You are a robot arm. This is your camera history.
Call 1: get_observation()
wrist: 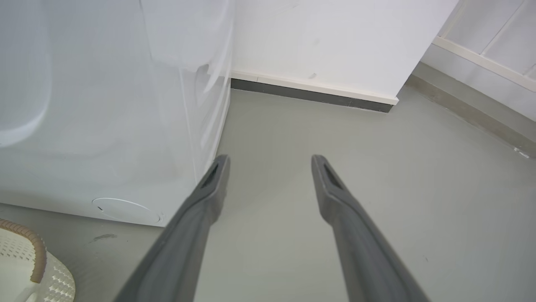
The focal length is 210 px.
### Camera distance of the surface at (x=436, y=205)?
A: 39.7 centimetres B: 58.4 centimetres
B: 58.4 centimetres

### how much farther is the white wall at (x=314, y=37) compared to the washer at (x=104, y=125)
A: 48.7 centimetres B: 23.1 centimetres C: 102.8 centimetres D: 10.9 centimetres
A: 48.7 centimetres

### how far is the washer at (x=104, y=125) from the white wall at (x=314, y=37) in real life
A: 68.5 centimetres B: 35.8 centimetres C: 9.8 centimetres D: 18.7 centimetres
A: 68.5 centimetres

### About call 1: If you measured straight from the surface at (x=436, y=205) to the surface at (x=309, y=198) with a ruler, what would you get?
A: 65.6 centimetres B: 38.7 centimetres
B: 38.7 centimetres

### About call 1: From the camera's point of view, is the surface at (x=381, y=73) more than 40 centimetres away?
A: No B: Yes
B: Yes

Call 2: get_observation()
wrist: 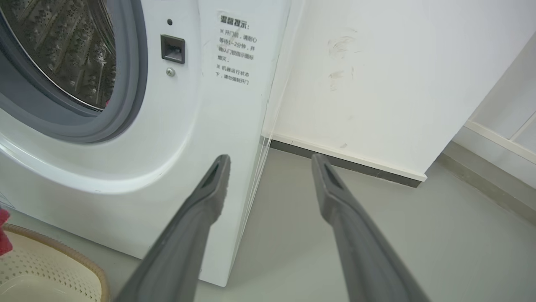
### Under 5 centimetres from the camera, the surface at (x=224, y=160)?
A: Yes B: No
B: No

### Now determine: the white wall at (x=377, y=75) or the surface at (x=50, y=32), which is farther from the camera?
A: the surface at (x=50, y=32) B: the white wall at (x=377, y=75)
B: the white wall at (x=377, y=75)

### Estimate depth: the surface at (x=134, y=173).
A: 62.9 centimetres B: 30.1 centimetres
B: 30.1 centimetres

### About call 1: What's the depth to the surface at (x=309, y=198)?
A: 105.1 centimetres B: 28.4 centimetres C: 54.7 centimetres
C: 54.7 centimetres

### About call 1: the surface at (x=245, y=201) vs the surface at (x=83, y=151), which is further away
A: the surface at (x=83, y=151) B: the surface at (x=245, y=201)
B: the surface at (x=245, y=201)

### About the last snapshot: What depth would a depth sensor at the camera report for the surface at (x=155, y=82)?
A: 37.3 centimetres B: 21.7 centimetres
B: 21.7 centimetres

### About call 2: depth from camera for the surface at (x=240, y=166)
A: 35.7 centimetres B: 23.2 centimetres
B: 23.2 centimetres

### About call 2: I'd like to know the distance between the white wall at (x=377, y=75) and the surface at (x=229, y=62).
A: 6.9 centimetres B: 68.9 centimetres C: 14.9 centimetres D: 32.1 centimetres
B: 68.9 centimetres

